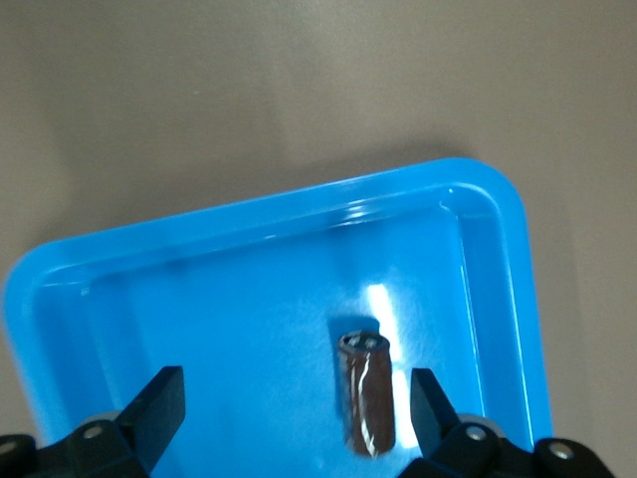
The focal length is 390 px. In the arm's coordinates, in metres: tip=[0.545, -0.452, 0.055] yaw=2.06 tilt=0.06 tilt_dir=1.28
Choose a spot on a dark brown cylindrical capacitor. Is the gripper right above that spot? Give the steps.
Dark brown cylindrical capacitor: pixel (363, 351)
Going straight down, the gripper lands at: (299, 337)
Offset right in the picture ≈ 0.034 m
Offset up in the picture ≈ 0.000 m
Picture right, in the arm's axes = (cos(yaw), sin(yaw)) = (cos(2.06), sin(2.06)) = (-0.470, 0.883)
Picture up, in the arm's axes = (-sin(yaw), cos(yaw)) = (-0.883, -0.470)
Move = offset right · picture right + offset up · picture up = 0.034 · (-0.470, 0.883) + 0.000 · (-0.883, -0.470) = (-0.016, 0.030) m
Target = tip + move = (0.545, -0.452) + (-0.016, 0.030) = (0.529, -0.422) m
Length of the move = √((-0.016)² + 0.030²) = 0.034 m
Lined up (within 0.02 m)? 0.034 ≥ 0.02, so no
